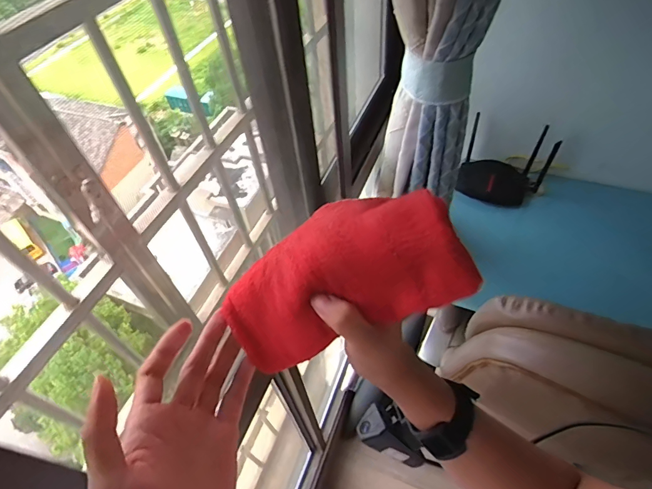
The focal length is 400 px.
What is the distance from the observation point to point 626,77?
658mm

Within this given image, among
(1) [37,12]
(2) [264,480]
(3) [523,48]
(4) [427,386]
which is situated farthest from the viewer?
(2) [264,480]

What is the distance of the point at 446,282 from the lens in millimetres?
229

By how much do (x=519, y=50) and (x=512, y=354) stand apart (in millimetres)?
653

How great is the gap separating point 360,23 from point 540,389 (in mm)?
949

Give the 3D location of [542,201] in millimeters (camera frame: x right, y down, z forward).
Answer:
(593, -117, 1083)

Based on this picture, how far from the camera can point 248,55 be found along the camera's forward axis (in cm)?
44.6

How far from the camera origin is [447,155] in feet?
2.565

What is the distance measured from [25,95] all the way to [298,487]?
4.123ft

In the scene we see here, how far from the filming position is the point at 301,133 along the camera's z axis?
0.552 m

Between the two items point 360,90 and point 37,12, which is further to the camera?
point 360,90

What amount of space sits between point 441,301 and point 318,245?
85 millimetres

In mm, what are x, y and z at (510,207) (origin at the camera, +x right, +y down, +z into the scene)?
(510, -101, 1093)

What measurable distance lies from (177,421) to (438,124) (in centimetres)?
65.4

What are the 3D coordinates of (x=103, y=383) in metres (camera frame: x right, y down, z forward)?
(-0.126, 0.079, 0.224)

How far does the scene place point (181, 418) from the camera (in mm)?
264

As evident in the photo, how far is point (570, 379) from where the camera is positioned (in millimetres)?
505

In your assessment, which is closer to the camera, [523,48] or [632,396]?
[632,396]

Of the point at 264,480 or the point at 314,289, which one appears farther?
the point at 264,480

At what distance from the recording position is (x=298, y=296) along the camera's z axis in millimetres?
272

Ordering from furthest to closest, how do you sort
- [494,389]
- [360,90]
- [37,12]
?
[360,90]
[494,389]
[37,12]

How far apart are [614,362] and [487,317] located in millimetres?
174

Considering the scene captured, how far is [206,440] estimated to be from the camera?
0.267 m
